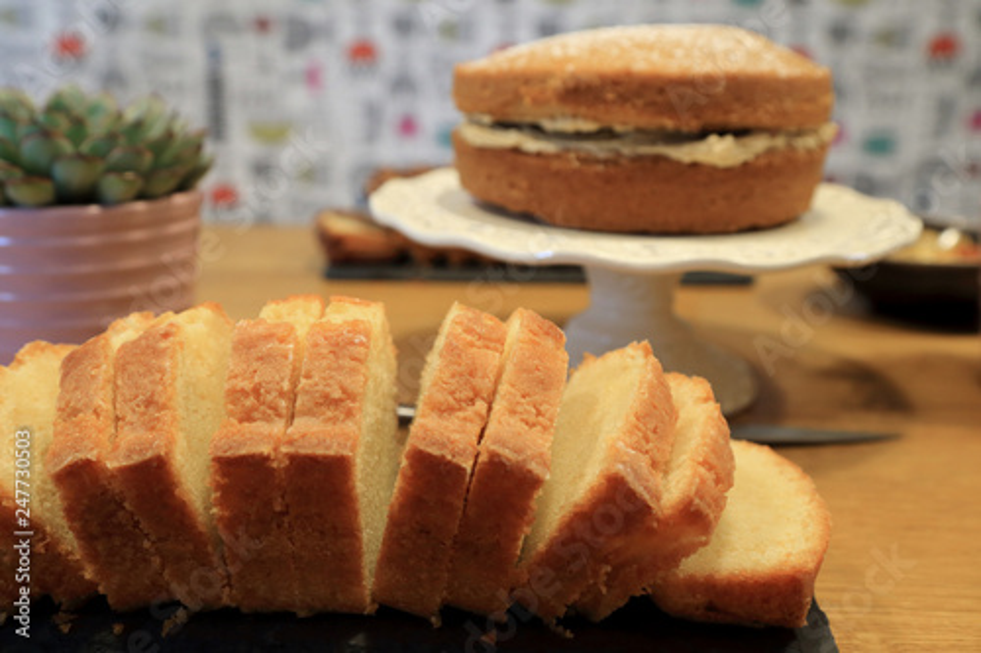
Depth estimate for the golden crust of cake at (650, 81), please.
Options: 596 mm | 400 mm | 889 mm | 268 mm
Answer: 596 mm
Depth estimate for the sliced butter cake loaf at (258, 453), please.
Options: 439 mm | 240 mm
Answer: 439 mm
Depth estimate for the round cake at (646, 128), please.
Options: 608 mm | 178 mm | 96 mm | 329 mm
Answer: 608 mm
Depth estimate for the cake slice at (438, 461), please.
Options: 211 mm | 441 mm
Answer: 441 mm
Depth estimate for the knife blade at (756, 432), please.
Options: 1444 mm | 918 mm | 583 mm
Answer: 583 mm
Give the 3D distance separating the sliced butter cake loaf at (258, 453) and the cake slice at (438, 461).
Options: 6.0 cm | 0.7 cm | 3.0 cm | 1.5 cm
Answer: 6.0 cm
